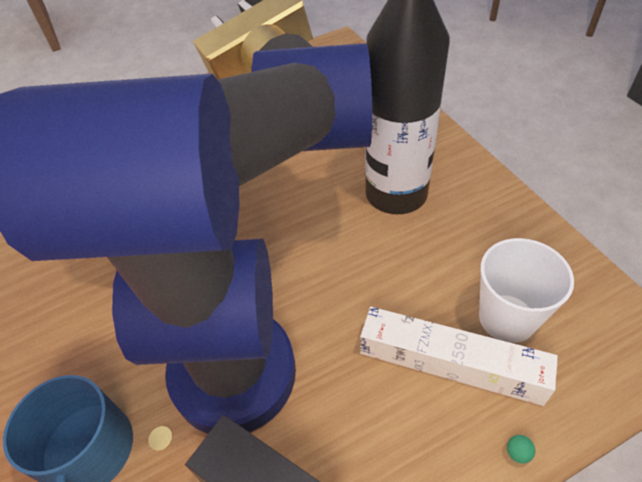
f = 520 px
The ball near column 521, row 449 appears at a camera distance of 48.0 cm.
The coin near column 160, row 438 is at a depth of 53.1 cm.
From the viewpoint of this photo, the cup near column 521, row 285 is 59.0 cm away.
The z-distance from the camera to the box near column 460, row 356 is 52.4 cm.
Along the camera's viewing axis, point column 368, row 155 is 65.7 cm out.
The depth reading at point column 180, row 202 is 26.3 cm.
